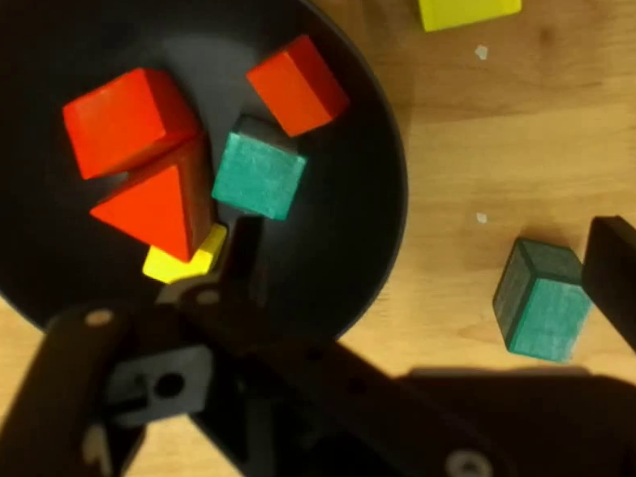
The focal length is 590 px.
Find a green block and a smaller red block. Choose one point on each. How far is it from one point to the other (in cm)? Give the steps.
Green block: pixel (259, 176), depth ≈ 24.7 cm
Smaller red block: pixel (300, 87), depth ≈ 22.6 cm
Gap in the image plane ≈ 3.8 cm
Depth gap = 24.7 - 22.6 = 2.1 cm
Total distance = √(gap in the image plane² + depth gap²) = √(3.8² + 2.1²) = 4.3 cm
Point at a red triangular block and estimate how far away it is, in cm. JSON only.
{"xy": [152, 209], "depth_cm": 24.3}
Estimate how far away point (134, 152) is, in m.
0.234
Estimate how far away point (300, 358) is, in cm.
8.9
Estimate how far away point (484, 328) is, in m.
0.306
